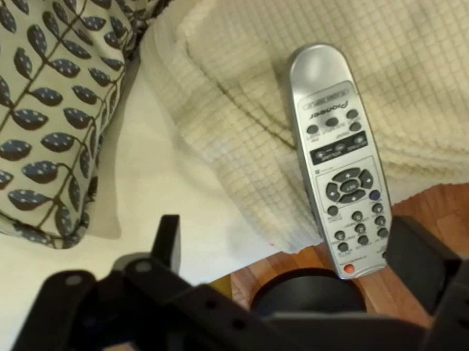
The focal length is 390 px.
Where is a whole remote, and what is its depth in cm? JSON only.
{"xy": [339, 156], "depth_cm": 23.9}
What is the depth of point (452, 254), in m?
0.126
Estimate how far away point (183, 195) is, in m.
0.278
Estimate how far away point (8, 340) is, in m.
0.353
